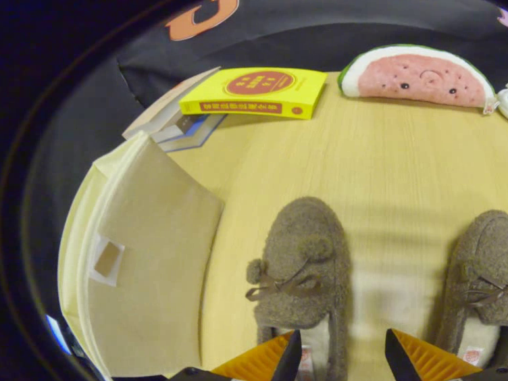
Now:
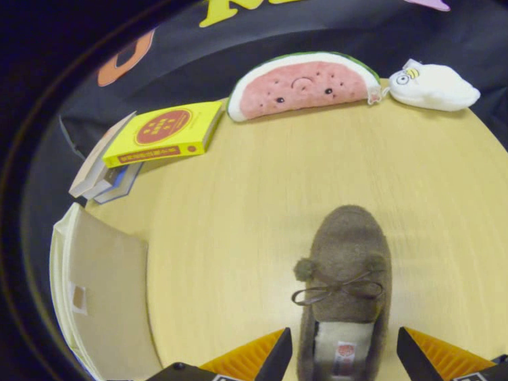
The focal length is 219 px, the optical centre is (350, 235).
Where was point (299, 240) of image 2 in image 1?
[434, 235]
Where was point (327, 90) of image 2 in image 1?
[452, 90]
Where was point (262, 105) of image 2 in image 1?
[384, 86]
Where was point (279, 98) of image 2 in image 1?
[404, 84]
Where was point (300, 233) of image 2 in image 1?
[434, 228]
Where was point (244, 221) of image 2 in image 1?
[371, 202]
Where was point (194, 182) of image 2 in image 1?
[299, 146]
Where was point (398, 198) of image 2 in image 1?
out of view
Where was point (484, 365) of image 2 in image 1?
on the gripper
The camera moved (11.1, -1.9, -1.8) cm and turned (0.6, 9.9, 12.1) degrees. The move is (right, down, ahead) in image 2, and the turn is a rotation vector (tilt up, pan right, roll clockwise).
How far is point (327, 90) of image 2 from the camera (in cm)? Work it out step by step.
In image 1: (452, 90)
Lens distortion: too large to triangulate
Depth by eye ≈ 31.7 cm
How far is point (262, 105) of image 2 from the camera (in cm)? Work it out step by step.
In image 1: (384, 86)
Lens distortion: too large to triangulate
Depth by eye ≈ 31.3 cm
